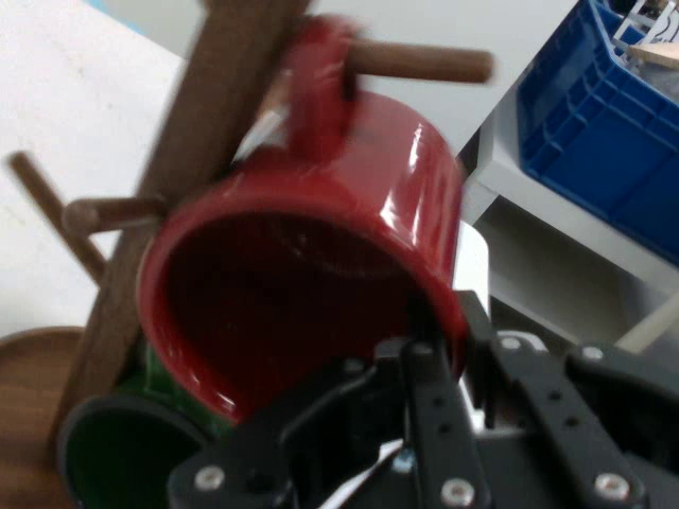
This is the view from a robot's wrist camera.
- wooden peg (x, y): [420, 60]
